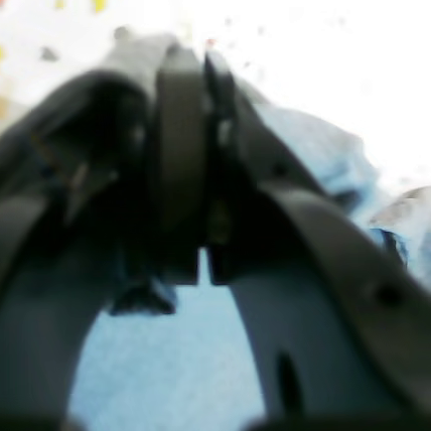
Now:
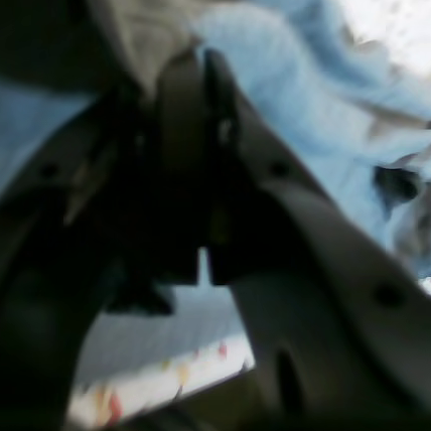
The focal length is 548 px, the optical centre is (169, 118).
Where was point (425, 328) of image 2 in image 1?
on the gripper
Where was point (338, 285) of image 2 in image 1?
on the gripper
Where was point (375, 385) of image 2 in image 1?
on the gripper
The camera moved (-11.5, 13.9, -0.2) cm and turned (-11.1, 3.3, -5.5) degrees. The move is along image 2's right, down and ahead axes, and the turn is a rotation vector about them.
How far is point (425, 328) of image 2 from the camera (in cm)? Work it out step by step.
In image 1: it moves with the camera, so can't triangulate
Depth by eye ~ 6.0 cm
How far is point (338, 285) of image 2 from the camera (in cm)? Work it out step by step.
In image 1: it moves with the camera, so can't triangulate
Depth by eye ~ 6.5 cm
